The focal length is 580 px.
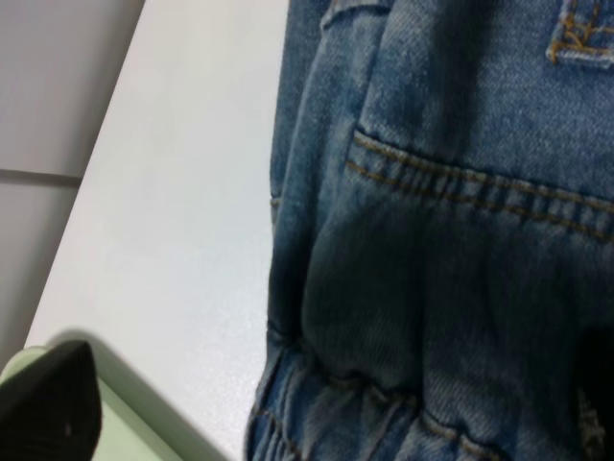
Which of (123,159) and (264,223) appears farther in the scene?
(123,159)

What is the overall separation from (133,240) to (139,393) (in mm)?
65

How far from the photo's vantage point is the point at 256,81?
22.5 cm

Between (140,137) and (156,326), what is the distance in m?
0.085

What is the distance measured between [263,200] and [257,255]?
0.021 metres

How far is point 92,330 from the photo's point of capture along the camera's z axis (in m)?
0.269

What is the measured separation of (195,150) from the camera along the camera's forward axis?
0.792 feet

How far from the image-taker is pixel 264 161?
0.217 metres

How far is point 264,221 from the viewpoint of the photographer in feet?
0.701

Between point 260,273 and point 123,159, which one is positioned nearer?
point 260,273

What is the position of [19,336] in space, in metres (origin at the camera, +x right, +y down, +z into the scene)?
(-0.155, 0.061, 0.320)

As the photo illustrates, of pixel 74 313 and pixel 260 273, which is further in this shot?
pixel 74 313

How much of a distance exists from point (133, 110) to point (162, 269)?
0.078 meters

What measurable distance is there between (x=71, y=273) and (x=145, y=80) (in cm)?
10.0

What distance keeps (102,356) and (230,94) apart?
0.130 metres

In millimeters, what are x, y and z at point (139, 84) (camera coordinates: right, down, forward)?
(-76, -65, 270)

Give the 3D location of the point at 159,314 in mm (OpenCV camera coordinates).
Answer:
(-60, 37, 243)

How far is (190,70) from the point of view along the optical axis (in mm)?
249

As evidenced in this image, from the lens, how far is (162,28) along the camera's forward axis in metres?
0.264

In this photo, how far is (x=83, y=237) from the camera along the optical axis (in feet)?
0.928

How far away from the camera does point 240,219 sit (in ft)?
0.726
